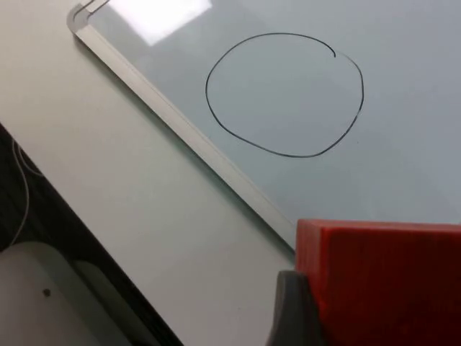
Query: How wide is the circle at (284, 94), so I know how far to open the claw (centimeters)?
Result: Something like 13.6cm.
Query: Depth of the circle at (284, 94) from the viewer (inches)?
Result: It's 15.5in away.
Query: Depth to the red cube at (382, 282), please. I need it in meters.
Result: Looks like 0.110m.
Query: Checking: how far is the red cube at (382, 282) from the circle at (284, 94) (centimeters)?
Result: Best guess: 30.1cm.
